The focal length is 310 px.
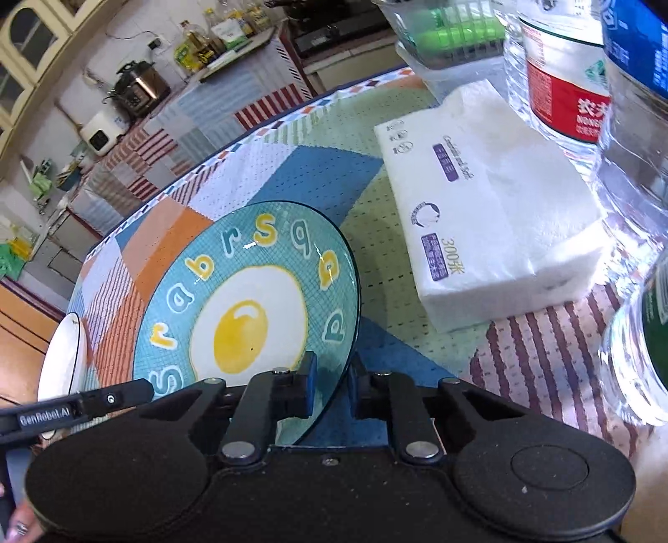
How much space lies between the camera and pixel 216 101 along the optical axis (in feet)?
2.948

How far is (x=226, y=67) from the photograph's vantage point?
0.790 meters

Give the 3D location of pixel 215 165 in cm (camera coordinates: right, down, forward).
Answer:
(-15.7, -17.1, 38.7)

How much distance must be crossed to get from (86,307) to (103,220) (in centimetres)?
120.2

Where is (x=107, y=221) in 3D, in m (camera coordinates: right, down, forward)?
(-1.125, -0.352, 1.278)

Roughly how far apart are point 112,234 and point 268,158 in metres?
0.381

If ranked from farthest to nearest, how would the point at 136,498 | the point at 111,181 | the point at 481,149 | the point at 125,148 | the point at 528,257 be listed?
the point at 111,181 → the point at 125,148 → the point at 481,149 → the point at 528,257 → the point at 136,498

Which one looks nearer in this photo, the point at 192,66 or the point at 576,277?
the point at 576,277

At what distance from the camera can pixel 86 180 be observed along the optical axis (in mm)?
1120

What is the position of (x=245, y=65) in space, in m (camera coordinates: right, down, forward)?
(-0.272, -0.728, 0.800)

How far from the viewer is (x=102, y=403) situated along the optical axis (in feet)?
0.461

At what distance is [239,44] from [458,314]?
128.2 cm

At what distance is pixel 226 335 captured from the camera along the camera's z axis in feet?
0.703

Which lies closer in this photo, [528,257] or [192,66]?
[528,257]

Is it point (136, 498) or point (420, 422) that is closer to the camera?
point (136, 498)

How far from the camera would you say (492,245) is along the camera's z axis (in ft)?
0.375

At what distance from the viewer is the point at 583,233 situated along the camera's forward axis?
0.094 metres

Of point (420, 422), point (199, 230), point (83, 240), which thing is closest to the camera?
point (420, 422)

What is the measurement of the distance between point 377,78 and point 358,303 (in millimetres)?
326

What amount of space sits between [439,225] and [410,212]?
17 millimetres

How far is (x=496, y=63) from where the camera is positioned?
16.6 centimetres

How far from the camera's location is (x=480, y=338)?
0.482 feet

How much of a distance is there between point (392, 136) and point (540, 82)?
0.097 meters
